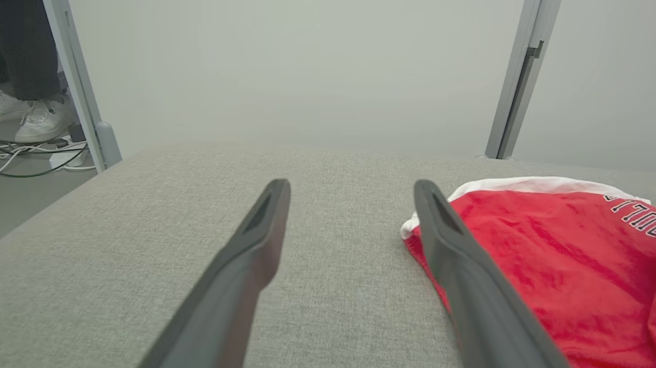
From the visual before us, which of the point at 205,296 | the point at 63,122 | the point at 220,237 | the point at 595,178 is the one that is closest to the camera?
the point at 205,296

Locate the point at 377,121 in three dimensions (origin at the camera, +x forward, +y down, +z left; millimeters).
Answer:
(735, -144, -116)

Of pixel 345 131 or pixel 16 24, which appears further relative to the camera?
pixel 16 24

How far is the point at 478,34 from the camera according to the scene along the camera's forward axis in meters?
0.60

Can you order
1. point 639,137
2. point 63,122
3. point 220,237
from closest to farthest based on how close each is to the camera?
point 220,237 < point 639,137 < point 63,122

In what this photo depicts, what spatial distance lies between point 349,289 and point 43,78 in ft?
5.20

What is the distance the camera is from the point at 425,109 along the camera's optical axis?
699 millimetres

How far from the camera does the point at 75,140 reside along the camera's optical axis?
1.31 metres

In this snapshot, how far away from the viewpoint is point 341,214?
319mm

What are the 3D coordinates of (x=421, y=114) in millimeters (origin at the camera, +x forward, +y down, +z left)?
(706, -156, -213)

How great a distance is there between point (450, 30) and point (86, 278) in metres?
0.67

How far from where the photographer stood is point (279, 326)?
22.1 centimetres

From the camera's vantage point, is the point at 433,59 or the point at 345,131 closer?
the point at 433,59

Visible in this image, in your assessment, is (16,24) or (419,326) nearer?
(419,326)

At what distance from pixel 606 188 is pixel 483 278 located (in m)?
0.34

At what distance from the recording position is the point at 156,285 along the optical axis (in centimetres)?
25.5

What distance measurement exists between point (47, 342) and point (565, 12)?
834 millimetres

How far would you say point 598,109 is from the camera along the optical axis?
626 millimetres

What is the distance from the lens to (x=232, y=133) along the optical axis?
0.82 meters

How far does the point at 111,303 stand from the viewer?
0.24 meters

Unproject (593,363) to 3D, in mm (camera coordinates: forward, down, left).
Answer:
(176, 108, -158)

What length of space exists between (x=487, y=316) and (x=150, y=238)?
0.996ft

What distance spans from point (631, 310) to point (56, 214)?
501 millimetres
